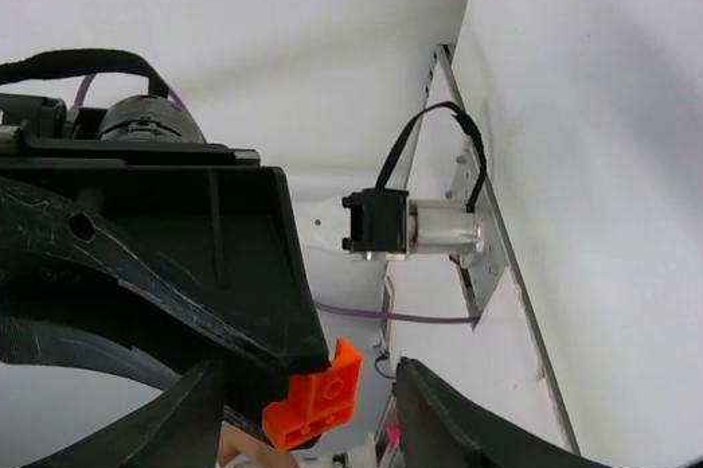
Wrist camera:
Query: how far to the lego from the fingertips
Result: 0.7 inches
